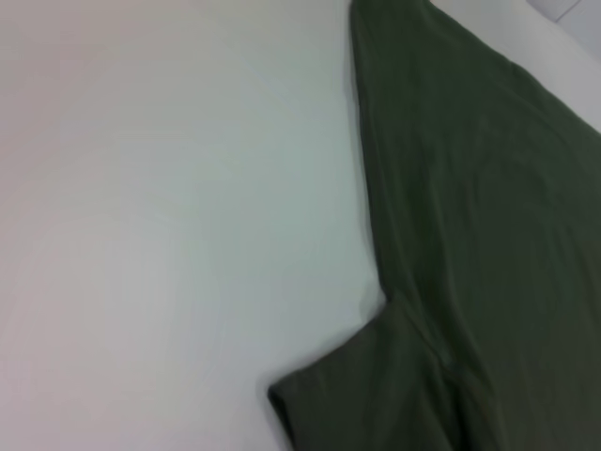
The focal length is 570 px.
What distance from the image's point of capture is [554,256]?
0.449 meters

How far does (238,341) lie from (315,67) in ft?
0.743

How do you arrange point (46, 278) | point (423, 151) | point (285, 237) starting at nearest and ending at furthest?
point (46, 278)
point (285, 237)
point (423, 151)

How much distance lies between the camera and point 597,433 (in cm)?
35.1

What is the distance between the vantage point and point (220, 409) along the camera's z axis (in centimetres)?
21.5

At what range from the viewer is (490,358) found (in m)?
0.328

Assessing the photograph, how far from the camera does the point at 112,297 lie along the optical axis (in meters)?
0.216

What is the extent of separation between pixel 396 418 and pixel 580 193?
388 mm

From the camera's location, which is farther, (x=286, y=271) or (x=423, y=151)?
(x=423, y=151)

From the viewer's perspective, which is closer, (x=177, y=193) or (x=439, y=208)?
(x=177, y=193)

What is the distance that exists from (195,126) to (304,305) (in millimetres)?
107

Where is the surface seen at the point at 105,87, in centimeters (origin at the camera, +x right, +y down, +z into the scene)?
(-8.8, -6.6, 27.0)

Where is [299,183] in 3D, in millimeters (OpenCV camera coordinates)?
(3, -25, 318)

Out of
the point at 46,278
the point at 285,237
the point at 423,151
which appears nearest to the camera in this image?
the point at 46,278

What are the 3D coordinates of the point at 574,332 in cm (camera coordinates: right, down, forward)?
(19.5, 7.2, 40.2)

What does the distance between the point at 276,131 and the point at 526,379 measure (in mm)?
206

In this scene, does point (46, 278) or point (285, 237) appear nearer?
point (46, 278)

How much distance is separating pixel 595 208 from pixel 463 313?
0.298m

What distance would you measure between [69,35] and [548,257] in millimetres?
364

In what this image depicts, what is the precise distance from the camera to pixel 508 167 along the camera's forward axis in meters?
0.490

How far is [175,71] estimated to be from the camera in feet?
1.004

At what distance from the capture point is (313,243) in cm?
29.9

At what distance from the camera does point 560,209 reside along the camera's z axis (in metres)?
0.505
